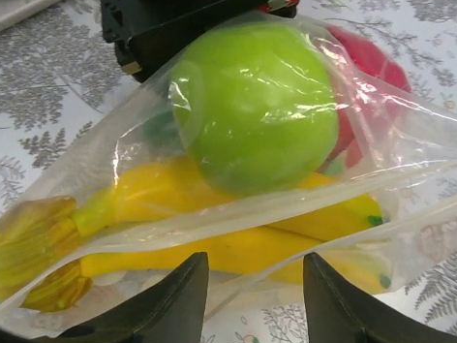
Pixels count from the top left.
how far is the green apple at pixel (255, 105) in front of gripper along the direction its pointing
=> Approximately 50 millimeters.
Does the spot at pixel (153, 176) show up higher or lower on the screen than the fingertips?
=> Higher.
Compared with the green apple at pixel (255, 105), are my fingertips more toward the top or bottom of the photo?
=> Bottom.
